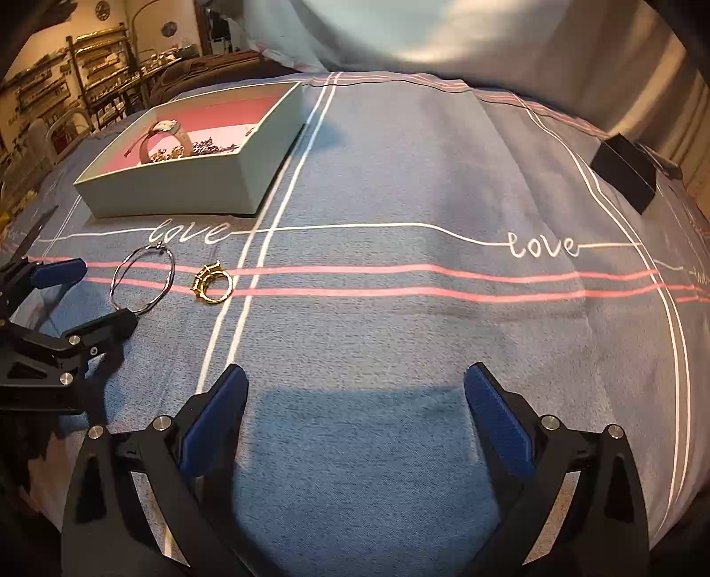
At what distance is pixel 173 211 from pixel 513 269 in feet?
0.80

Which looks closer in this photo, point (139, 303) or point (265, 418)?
point (265, 418)

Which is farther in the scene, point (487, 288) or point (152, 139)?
point (152, 139)

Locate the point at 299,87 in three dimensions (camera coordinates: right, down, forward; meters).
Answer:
(-0.053, -0.192, 0.207)

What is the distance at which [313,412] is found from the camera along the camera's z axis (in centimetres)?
10.4

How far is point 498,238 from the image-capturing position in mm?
162

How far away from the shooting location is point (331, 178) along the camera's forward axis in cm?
19.3

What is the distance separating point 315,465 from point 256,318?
0.253 feet

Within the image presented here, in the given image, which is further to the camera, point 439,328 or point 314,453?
point 439,328

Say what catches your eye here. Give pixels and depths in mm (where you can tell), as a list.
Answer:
- blue cloth (400, 178): 190 mm
- bangle (144, 279)
- ring (213, 281)

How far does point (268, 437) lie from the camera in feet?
0.31

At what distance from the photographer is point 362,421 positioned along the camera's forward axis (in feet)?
0.33

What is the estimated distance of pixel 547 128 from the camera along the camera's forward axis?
0.863ft

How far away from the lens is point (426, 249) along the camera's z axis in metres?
0.15

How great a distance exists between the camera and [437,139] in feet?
0.73

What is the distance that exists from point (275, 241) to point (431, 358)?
11.1 cm

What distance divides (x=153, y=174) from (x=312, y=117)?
0.612 feet

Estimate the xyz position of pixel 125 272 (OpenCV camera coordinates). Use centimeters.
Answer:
(-16.2, -1.0, 14.3)
